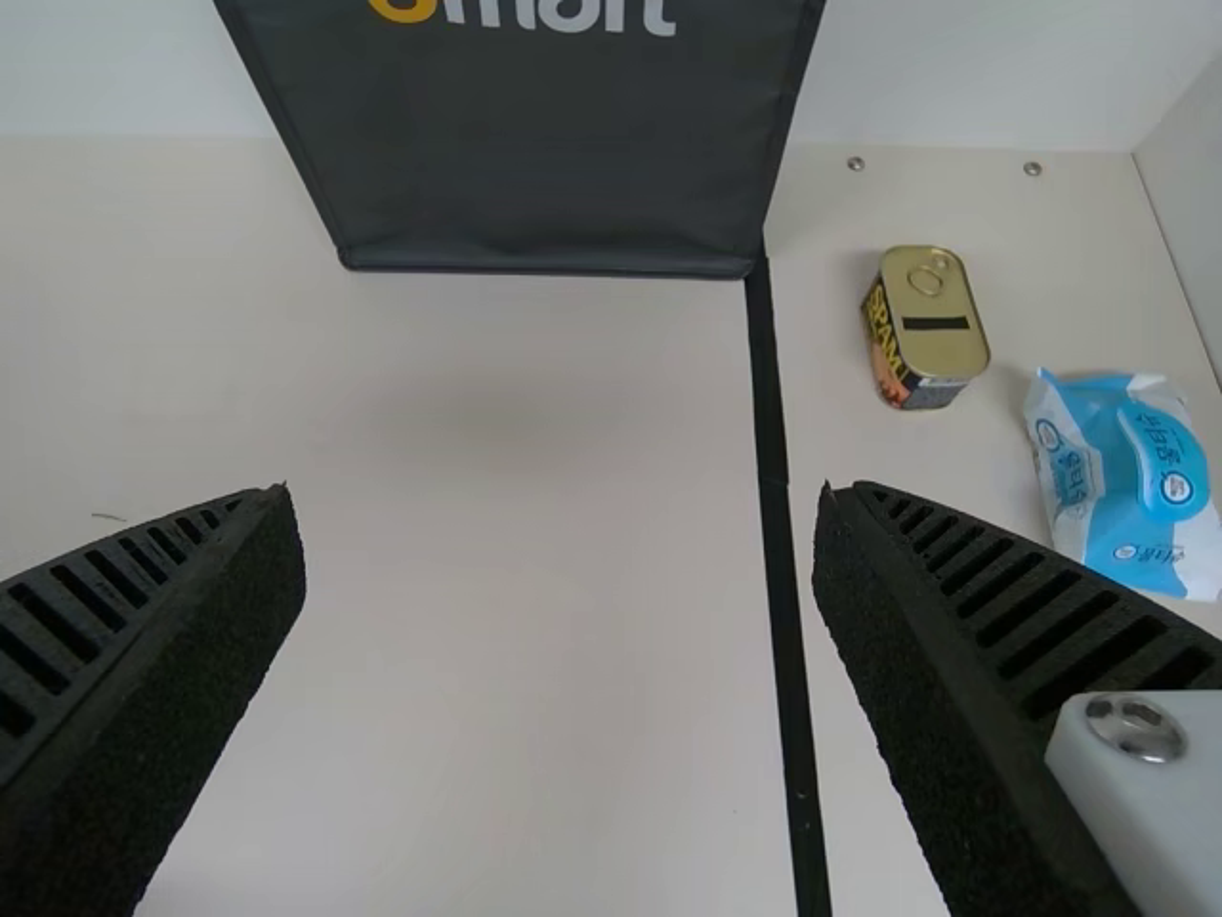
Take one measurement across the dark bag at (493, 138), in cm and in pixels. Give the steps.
Actual size ≈ 29.5 cm
Edges: (283, 138), (783, 138)
Size in pixels = 783 - 283 = 500 px
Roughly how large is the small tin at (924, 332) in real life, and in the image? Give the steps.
Actual size ≈ 10.8 cm
Edges: (903, 248), (942, 405)
Size in pixels = √((942 - 903)² + (405 - 248)²) = 162 px
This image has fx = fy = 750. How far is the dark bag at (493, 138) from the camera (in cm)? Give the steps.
Depth = focal length × actual size / size in pixels = 750 × 29.5 / 500 = 44.2 cm
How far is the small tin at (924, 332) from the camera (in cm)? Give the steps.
Depth = focal length × actual size / size in pixels = 750 × 10.8 / 162 = 50.0 cm
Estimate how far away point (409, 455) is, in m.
0.479
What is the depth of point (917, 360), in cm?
46.0
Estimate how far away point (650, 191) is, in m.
0.475
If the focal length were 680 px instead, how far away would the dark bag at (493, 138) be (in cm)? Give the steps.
Depth = focal length × actual size / size in pixels = 680 × 29.5 / 500 = 40.1 cm
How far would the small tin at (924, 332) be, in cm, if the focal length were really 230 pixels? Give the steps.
Depth = focal length × actual size / size in pixels = 230 × 10.8 / 162 = 15.3 cm
